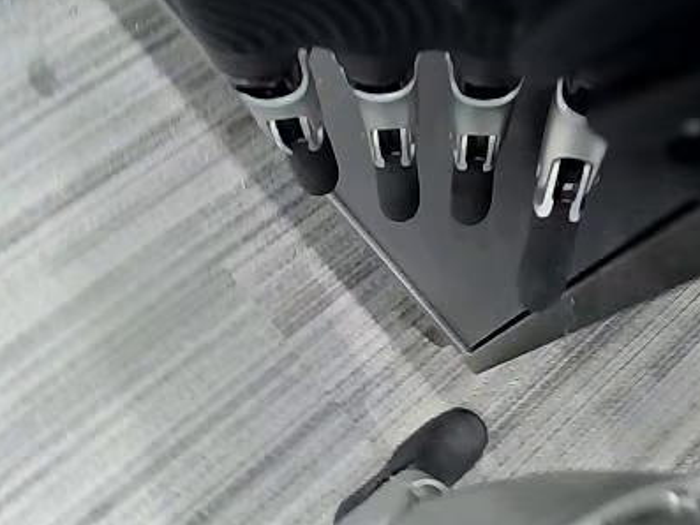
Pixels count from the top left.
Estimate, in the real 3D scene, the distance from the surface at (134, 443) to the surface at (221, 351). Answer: It's about 4.7 inches.
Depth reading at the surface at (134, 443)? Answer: The surface at (134, 443) sits about 23.4 inches away.
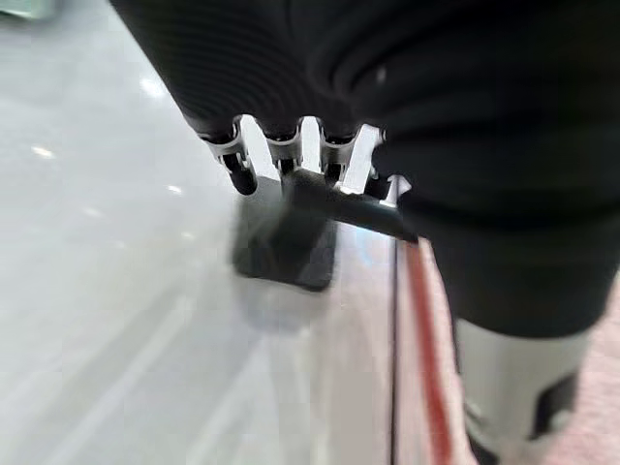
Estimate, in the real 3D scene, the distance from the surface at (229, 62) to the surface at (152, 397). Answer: It's about 6.4 inches.
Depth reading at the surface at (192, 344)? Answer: The surface at (192, 344) sits about 6.7 inches away.
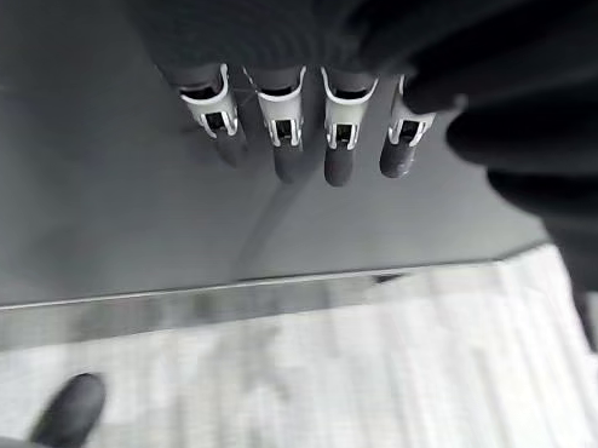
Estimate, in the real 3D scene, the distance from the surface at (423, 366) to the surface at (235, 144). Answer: It's about 27.1 inches.
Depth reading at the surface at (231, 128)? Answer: The surface at (231, 128) sits about 5.4 inches away.
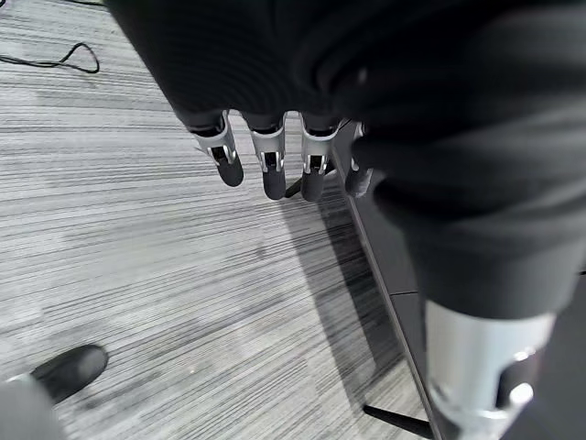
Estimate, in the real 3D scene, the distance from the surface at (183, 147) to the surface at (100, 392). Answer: It's about 20.4 inches.
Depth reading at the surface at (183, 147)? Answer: The surface at (183, 147) sits about 26.5 inches away.
